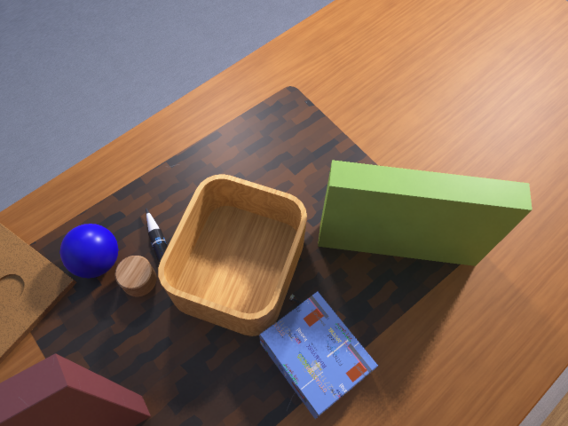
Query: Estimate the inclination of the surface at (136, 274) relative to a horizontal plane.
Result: approximately 0 deg
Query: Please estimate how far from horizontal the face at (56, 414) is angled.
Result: approximately 90 deg
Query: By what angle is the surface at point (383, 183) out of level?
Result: approximately 0 deg
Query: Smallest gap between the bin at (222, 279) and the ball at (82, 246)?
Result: approximately 60 mm
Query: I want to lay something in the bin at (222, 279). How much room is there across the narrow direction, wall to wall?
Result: approximately 108 mm
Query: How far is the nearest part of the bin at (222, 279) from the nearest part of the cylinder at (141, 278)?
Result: approximately 18 mm
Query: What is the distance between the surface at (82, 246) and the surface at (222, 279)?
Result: approximately 145 mm
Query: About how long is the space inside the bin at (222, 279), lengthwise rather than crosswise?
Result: approximately 127 mm
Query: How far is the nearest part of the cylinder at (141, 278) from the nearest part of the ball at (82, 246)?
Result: approximately 6 mm
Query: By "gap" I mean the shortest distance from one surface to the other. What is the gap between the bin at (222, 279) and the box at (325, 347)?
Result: approximately 5 mm
